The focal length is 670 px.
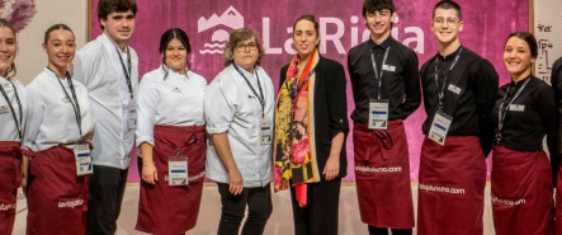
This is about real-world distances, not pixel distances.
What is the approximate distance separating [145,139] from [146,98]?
21 cm

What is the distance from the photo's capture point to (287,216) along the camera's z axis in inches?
181

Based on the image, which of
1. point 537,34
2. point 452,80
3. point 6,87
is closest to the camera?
point 6,87

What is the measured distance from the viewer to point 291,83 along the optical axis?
3.55 meters

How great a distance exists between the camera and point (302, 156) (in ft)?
11.3

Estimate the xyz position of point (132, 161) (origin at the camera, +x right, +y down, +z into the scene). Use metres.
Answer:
(-1.23, 0.37, 5.58)

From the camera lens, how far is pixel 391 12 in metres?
3.47

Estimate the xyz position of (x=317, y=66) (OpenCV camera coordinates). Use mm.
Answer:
(190, -261, 3461)

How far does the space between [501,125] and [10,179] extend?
212 cm

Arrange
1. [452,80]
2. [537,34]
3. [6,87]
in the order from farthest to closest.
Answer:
[537,34] → [452,80] → [6,87]

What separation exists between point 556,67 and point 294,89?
1.29 meters

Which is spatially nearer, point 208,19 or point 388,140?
point 388,140

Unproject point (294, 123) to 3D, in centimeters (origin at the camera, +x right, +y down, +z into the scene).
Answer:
(7, 3, 351)

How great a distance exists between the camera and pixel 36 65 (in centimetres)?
558

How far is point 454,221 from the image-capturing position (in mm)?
3238

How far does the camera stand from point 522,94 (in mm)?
2970

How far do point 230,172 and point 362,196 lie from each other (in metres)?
0.72

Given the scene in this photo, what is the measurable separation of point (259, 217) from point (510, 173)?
4.57ft

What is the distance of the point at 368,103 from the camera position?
3463 mm

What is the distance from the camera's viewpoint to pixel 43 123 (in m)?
2.91

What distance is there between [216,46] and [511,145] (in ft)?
9.84

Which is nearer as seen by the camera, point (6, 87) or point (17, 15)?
point (6, 87)

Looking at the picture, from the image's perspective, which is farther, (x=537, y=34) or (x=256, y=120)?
(x=537, y=34)
